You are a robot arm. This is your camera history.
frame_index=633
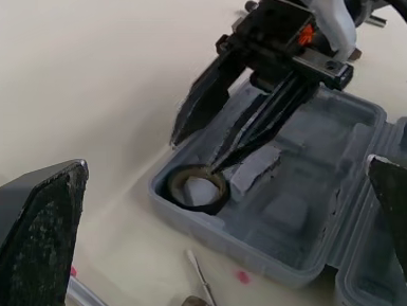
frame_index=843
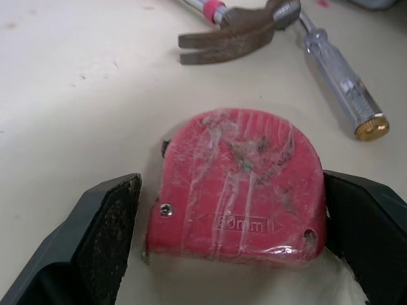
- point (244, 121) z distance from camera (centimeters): 9.9
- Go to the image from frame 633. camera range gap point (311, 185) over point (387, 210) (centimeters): 19.7
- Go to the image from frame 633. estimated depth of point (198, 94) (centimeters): 24.2
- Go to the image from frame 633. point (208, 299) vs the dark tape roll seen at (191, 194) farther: dark tape roll seen at (191, 194)
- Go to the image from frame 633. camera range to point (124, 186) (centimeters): 29.9
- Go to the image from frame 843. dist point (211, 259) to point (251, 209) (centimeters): 2.0
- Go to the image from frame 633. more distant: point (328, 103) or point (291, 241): point (328, 103)
